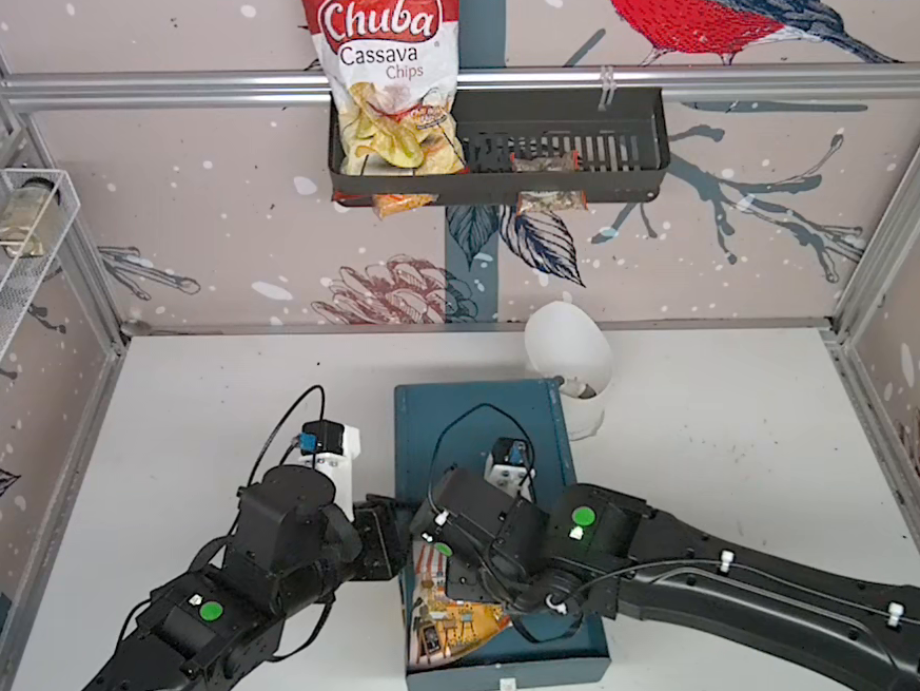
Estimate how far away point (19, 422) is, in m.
1.026
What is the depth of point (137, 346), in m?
1.225
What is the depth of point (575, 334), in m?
1.034
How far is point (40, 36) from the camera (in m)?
0.913
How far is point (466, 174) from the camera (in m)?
0.917
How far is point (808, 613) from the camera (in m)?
0.458
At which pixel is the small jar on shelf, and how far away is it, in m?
(21, 231), 0.843 m
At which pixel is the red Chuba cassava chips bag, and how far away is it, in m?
(387, 20), 0.822 m
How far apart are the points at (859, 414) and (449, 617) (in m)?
0.745
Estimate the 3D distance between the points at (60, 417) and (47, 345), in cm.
10.8
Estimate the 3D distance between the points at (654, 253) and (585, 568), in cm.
80.8
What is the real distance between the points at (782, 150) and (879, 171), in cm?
15.3
